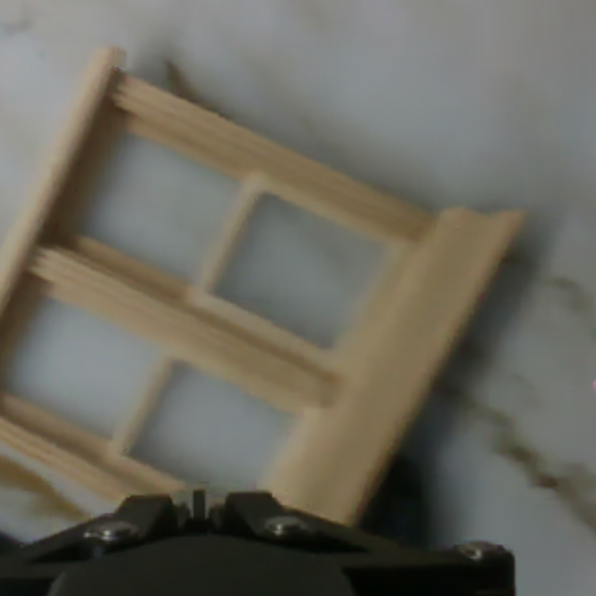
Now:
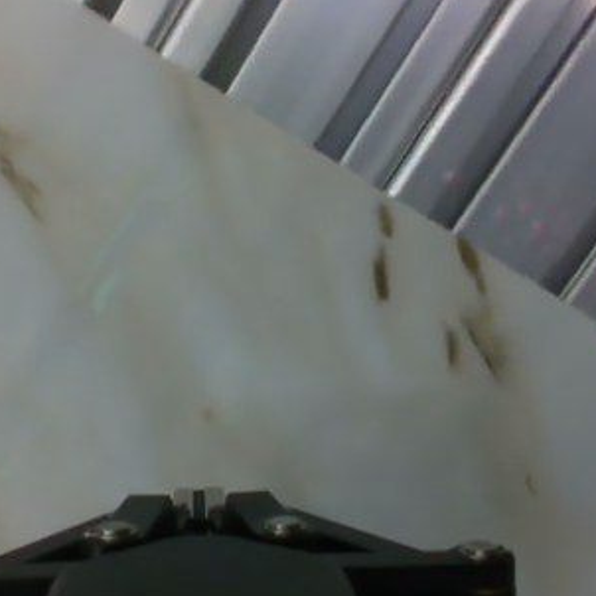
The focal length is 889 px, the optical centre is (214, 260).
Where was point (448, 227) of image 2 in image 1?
out of view
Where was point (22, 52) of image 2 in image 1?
out of view
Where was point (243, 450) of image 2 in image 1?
out of view
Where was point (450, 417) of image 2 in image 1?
out of view
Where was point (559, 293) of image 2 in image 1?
out of view
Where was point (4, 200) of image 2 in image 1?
out of view
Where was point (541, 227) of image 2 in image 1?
out of view
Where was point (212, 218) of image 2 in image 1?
out of view
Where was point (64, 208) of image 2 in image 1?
out of view
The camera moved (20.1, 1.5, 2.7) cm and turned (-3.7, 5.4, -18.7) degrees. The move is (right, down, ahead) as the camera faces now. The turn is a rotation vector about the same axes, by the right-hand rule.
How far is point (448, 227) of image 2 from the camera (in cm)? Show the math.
In image 1: out of view, so can't triangulate
Estimated depth ~ 27.0 cm
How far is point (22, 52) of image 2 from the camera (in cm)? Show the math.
In image 1: out of view, so can't triangulate
Estimated depth ~ 26.7 cm
